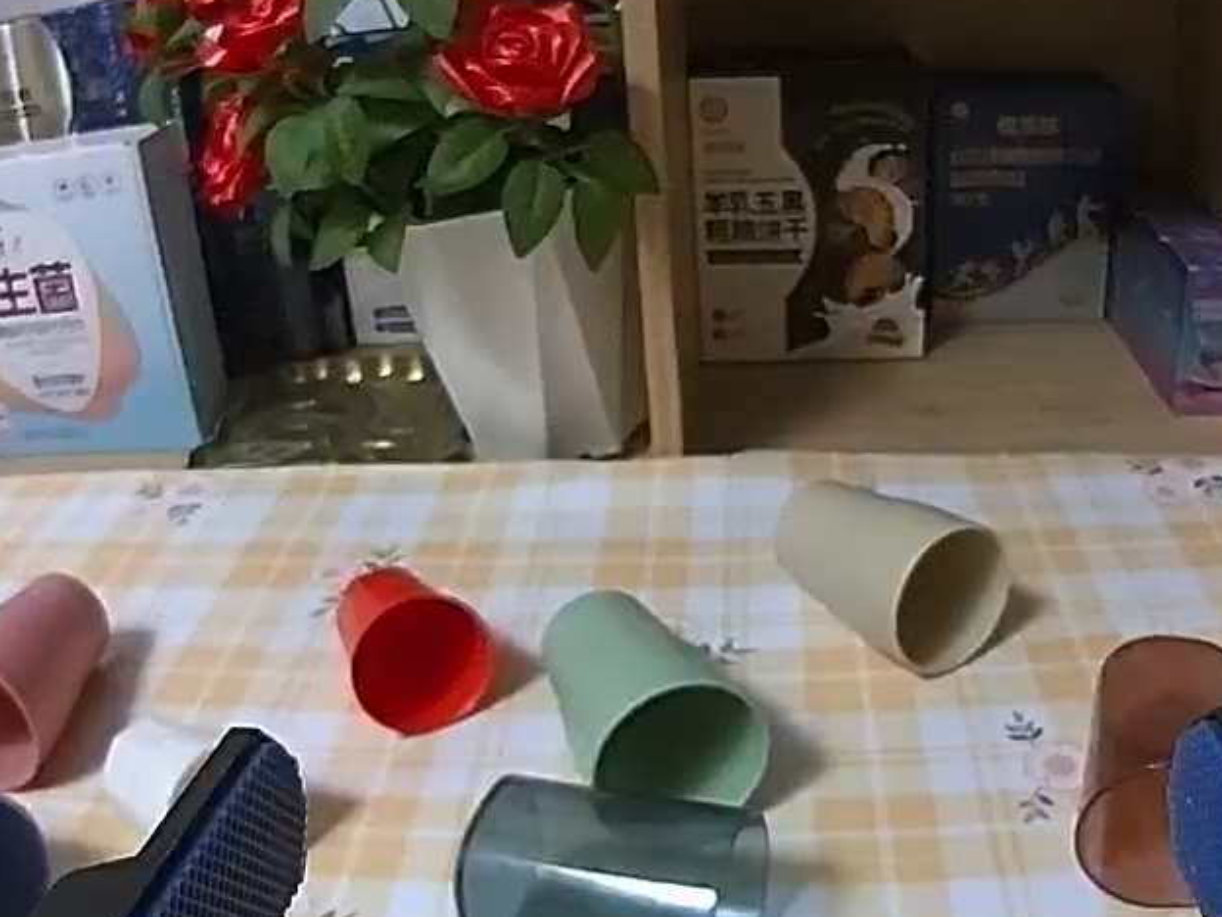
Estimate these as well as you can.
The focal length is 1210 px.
Input: If a person has spotted the flower vase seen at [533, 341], is looking leftward in the picture the right advice for finding the brown translucent cup seen at [1154, 686]?
Output: no
Input: If someone behind the camera can't find the beige cup seen at [903, 573], should I say check to the right or left of the flower vase?
Output: right
Input: If the picture were reflected across its vertical centre line, is the beige cup seen at [903, 573] then to the right or left of the red cup seen at [414, 651]?
Output: left
Input: A robot computes the horizontal offset from the green cup seen at [643, 678] to the brown translucent cup seen at [1154, 686] in image pixels, with x increasing rightward. Is that offset negative or positive?
Output: positive
Input: If you stood opposite the camera facing the lens, which side is the red cup seen at [414, 651] on, right or left?
Output: right
